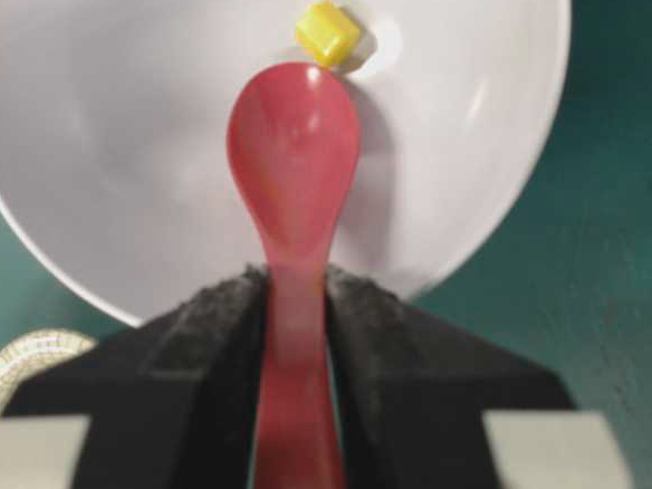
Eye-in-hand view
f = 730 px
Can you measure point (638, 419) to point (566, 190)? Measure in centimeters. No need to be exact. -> 8 centimetres
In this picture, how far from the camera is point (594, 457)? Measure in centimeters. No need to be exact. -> 7 centimetres
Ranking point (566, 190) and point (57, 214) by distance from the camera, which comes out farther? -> Point (566, 190)
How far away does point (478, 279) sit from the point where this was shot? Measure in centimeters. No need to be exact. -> 24 centimetres
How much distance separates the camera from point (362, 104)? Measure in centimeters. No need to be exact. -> 22 centimetres
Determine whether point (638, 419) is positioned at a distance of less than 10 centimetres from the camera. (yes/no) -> No
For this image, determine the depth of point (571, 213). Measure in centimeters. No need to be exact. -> 23 centimetres
